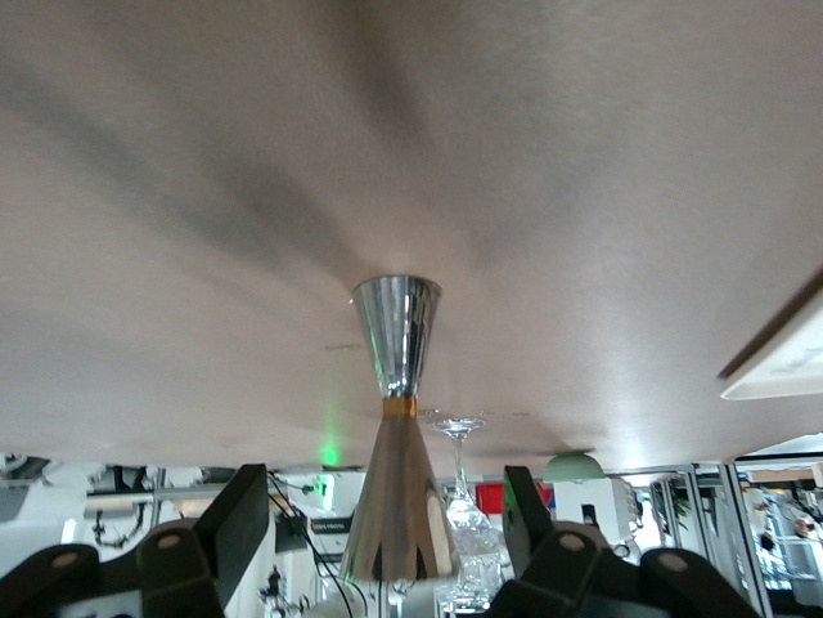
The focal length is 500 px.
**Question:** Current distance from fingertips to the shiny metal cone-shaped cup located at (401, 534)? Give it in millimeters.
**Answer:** 12

